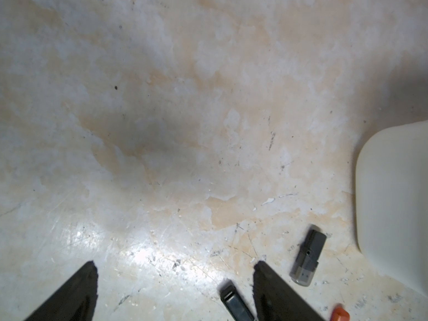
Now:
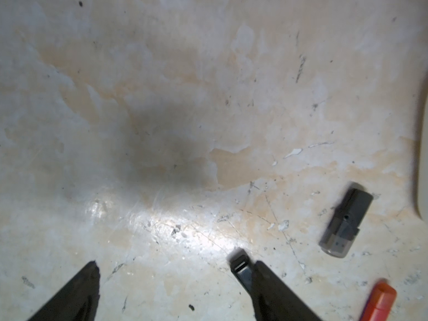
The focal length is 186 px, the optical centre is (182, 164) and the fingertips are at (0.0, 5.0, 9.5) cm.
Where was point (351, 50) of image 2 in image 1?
[305, 130]
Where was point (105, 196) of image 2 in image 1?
[119, 234]
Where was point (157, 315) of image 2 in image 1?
out of view
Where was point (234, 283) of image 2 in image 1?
[223, 311]
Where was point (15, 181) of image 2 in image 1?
[42, 220]
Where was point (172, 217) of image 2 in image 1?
[174, 252]
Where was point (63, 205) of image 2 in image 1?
[81, 242]
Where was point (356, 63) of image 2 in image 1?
[309, 138]
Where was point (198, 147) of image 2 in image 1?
[197, 196]
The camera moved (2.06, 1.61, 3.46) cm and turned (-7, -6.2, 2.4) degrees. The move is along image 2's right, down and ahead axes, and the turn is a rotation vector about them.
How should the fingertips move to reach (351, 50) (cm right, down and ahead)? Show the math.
Match in image 1: (305, 130)
Lens distortion: small, but non-square pixels can throw off triangulation
Depth by eye ≈ 12.9 cm
Right of the camera ≈ 11.8 cm
Down from the camera ≈ -7.4 cm
Offset = (right, down, depth) - fingertips = (11.8, -7.4, 12.9) - (0.0, 5.0, 9.5) = (11.8, -12.4, 3.4) cm
Between the fingers? no
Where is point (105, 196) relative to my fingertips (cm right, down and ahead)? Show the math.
Match in image 1: (119, 234)
Lens distortion: small
Corrected for the turn = (119, 234) rotated by (7, 6.2, -2.4) degrees = (145, 209)
Parallax in x = 145 - 105 = 40 px
Pixels from centre = 145 - 182 = -37 px
Depth = (focal length × move right - pixels from centre × move ahead) / parallax = (186 × 2.06 - (-37) × 3.46) / 40 = (383.16 - (-128.02)) / 40 = 511.18 / 40 = 12.8 cm
Right of the camera = (x - centre x) × depth / focal length = (105 - 182) × 12.8 / 186 = -5.3 cm
Down from the camera = (y - centre y) × depth / focal length = (196 - 164) × 12.8 / 186 = 2.2 cm
Offset = (right, down, depth) - fingertips = (-5.3, 2.2, 12.8) - (0.0, 5.0, 9.5) = (-5.3, -2.8, 3.3) cm
Between the fingers? no
